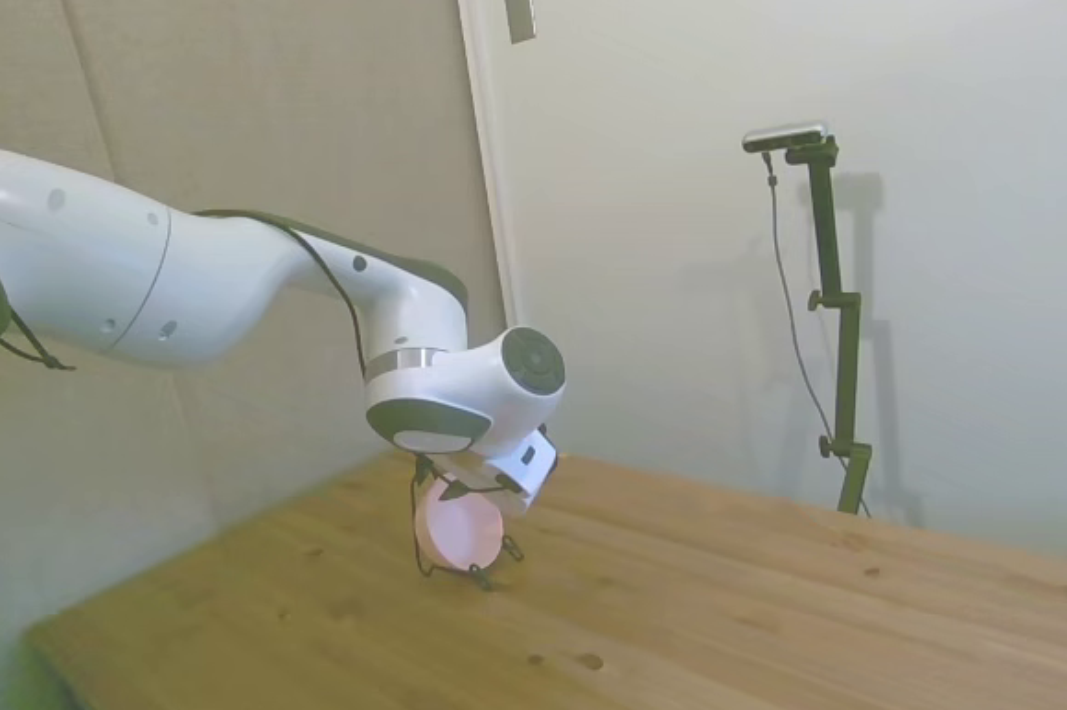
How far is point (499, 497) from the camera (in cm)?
81.3
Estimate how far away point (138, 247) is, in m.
0.442
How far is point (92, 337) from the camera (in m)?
0.448
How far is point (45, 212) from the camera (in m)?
0.410
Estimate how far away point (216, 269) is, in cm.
48.1
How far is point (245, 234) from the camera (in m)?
0.525
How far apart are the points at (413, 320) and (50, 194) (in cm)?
29.4
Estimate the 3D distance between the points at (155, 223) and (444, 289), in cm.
27.1
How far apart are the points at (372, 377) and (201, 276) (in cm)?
19.8
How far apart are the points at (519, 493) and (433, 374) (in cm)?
19.6
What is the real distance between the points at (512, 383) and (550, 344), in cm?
6.3
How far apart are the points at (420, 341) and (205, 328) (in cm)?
20.0
